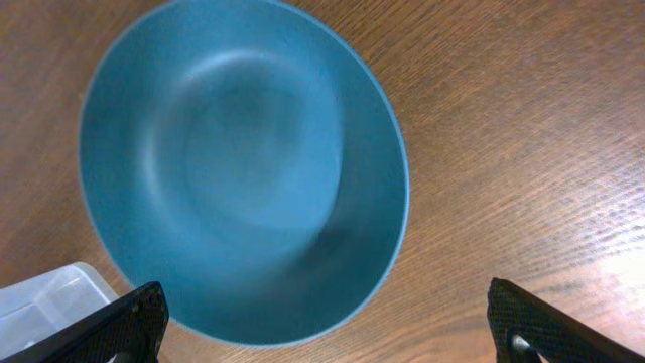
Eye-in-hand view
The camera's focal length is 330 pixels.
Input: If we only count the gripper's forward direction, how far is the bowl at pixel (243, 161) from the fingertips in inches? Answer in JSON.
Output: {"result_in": 5.6}
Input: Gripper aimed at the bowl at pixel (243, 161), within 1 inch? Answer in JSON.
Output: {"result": false}
